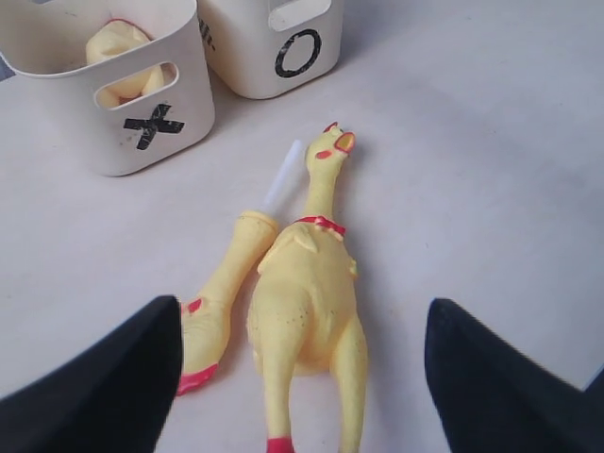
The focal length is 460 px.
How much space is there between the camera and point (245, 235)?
16.41 inches

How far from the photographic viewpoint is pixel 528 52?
0.613 metres

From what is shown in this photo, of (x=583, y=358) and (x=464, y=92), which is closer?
(x=583, y=358)

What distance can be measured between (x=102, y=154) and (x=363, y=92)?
1.026 ft

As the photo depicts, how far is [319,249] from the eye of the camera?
0.375 meters

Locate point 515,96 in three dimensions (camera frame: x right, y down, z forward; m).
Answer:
(0.257, -0.130, 0.562)

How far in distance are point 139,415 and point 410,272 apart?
0.356 m

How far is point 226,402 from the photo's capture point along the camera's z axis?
36.4cm

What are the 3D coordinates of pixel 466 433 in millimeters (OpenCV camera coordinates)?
(34, 46, 95)

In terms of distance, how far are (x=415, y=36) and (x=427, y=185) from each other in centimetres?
27.0

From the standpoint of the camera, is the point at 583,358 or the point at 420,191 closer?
the point at 583,358

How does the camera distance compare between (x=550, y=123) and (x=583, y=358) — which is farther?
(x=550, y=123)

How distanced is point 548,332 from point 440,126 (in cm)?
25.1

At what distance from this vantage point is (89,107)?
0.421 metres

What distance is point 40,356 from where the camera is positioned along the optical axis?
15.49 inches

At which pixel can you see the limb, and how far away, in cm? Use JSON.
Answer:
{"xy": [226, 283], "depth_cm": 39.4}

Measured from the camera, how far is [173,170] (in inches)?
20.26

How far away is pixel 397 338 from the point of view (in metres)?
0.387
